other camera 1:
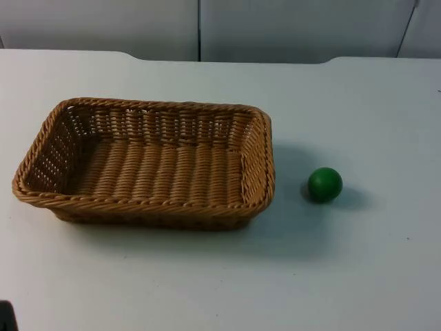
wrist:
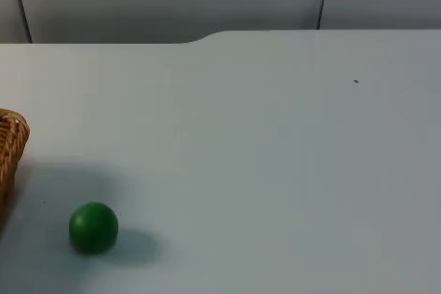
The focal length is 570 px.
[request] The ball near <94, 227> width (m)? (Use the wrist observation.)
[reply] 0.044 m
